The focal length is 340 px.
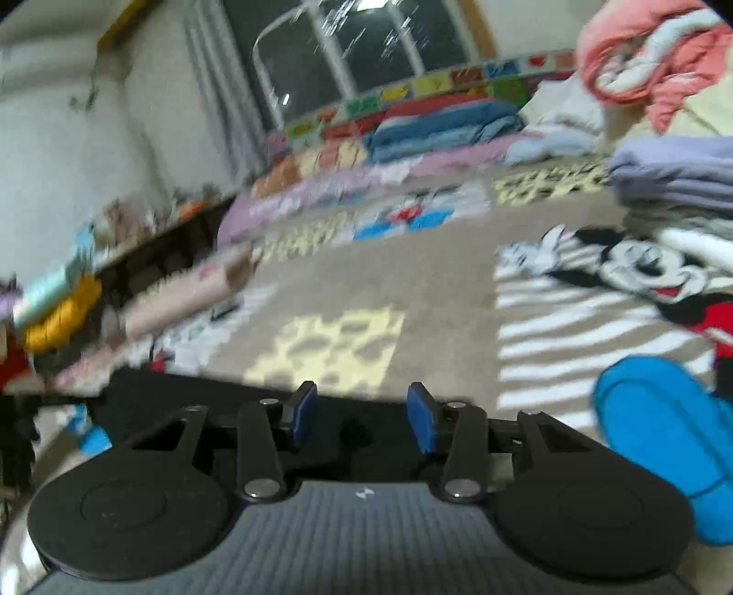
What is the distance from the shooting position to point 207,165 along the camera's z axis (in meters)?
1.808

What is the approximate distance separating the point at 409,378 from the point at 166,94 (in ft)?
7.772

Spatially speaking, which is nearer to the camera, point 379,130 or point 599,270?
point 599,270

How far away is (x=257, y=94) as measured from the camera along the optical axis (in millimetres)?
1512

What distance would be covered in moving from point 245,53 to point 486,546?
6.817 ft

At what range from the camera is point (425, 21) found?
1.140m

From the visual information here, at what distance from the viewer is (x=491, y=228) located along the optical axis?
410 mm

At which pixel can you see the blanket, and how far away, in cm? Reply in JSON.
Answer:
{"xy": [449, 256], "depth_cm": 37.8}

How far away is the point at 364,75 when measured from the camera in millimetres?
1368

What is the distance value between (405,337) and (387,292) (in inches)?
3.66

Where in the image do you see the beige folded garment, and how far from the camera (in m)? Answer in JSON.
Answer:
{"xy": [183, 298], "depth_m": 0.518}

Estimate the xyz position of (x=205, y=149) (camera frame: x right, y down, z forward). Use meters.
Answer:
(-0.955, -0.968, 1.755)

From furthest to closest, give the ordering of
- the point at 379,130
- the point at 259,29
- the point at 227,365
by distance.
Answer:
the point at 259,29 > the point at 379,130 > the point at 227,365

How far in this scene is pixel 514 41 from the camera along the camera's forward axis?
3.464 feet

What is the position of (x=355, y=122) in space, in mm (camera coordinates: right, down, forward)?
(-34, -891, 1458)

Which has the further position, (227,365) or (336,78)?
(336,78)

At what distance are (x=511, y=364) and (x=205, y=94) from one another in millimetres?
1937

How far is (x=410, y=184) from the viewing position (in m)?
0.972

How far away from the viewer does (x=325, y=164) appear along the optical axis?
4.073 feet
